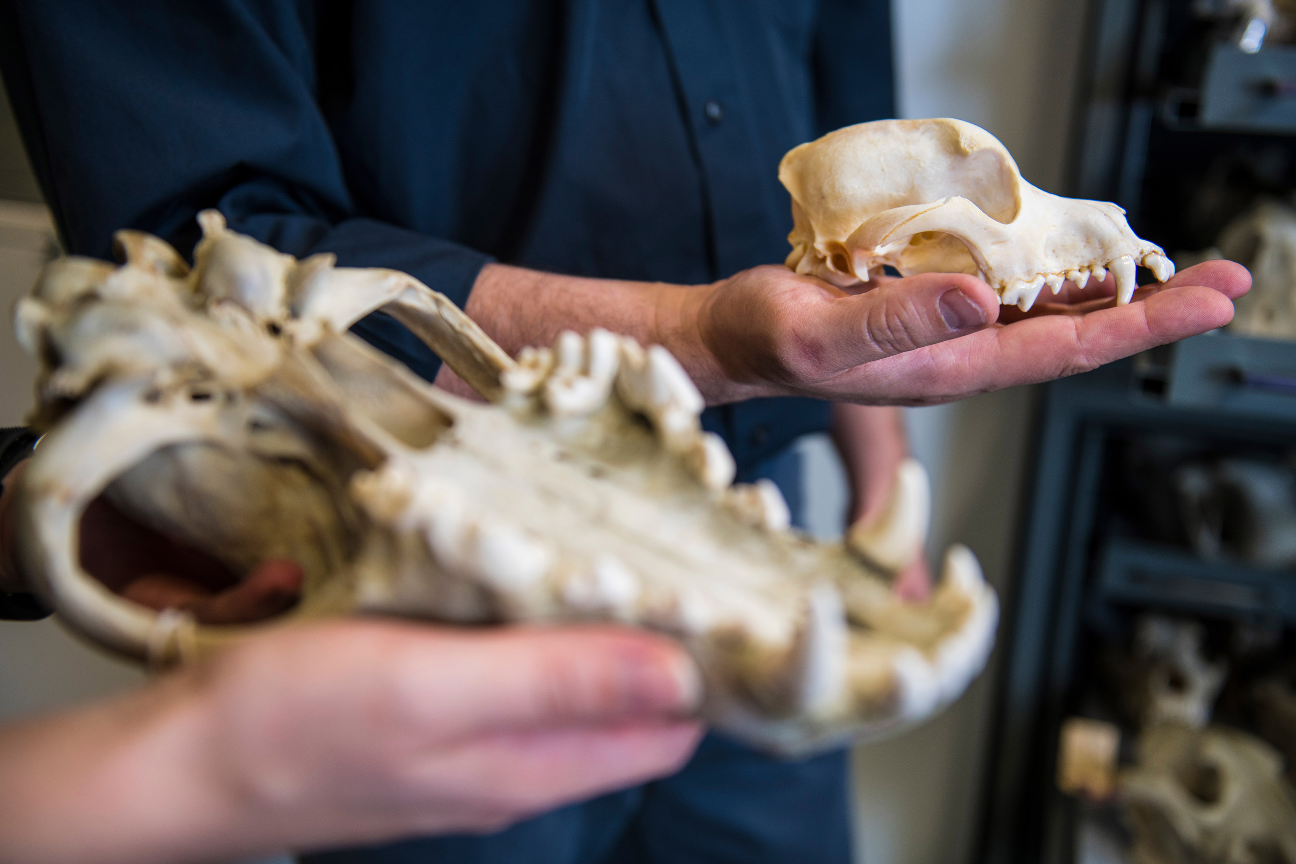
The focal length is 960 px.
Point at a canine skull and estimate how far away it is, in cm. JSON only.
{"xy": [460, 483], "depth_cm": 22.5}
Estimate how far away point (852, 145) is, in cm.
32.9
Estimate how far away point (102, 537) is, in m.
0.265
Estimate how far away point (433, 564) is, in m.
0.207
